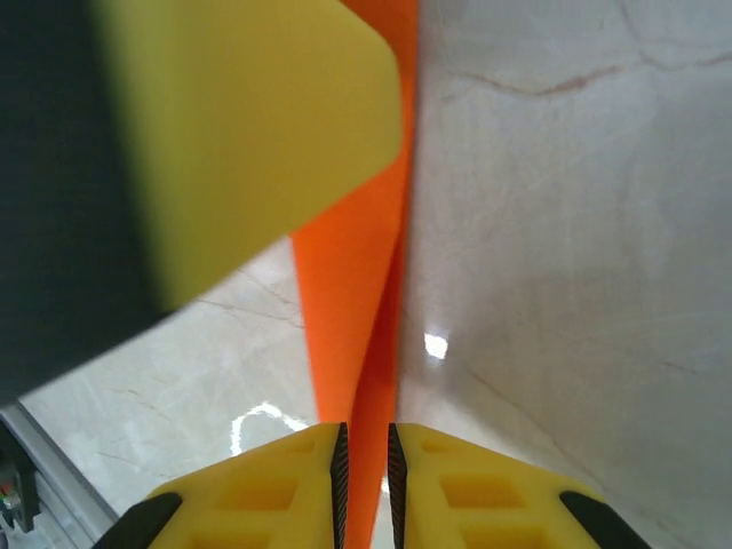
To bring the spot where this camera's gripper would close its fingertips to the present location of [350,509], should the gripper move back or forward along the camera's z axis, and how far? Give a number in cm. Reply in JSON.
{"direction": "forward", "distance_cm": 3.4}

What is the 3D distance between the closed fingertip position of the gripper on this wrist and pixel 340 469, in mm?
12

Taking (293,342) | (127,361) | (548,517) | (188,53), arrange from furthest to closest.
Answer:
(127,361)
(293,342)
(548,517)
(188,53)

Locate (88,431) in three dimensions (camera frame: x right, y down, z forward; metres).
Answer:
(-0.153, 0.088, 0.251)

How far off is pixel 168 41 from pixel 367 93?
27 millimetres

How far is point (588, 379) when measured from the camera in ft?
0.276

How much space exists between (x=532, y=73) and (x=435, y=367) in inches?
2.51

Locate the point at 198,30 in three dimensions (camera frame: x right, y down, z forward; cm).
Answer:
(-1.3, -2.0, 3.6)

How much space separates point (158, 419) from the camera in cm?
19.5

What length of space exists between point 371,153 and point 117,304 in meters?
0.035

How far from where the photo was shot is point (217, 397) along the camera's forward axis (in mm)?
162

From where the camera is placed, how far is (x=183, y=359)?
0.172m

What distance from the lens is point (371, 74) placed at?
0.056 m

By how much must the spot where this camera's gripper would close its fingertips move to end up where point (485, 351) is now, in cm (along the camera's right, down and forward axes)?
(2.5, -1.9, 0.3)

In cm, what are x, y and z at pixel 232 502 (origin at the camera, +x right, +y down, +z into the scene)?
(-1.9, 3.3, 6.6)

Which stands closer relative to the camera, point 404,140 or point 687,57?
point 687,57

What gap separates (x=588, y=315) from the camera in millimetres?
82

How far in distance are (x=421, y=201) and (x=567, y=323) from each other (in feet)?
0.126

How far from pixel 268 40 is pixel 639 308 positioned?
0.237 feet

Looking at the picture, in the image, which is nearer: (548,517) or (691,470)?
(548,517)

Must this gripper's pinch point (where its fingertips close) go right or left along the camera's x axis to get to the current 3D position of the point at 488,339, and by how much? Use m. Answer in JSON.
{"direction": "right", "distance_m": 0.026}

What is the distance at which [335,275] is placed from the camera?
0.377 ft

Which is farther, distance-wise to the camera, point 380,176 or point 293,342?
point 293,342

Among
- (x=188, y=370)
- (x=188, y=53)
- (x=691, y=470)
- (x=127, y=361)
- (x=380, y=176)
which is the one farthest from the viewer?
(x=127, y=361)

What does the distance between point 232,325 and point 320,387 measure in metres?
0.041

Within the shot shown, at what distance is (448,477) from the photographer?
0.223 ft

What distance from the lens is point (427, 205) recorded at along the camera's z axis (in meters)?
0.097
